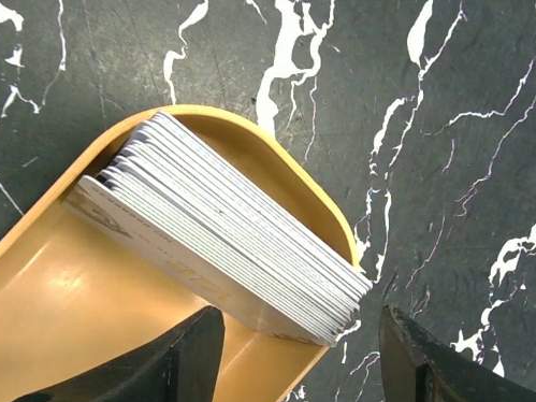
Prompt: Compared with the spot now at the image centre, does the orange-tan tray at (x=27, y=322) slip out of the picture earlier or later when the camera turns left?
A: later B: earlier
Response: A

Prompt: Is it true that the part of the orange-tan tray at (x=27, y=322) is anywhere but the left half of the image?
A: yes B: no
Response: B

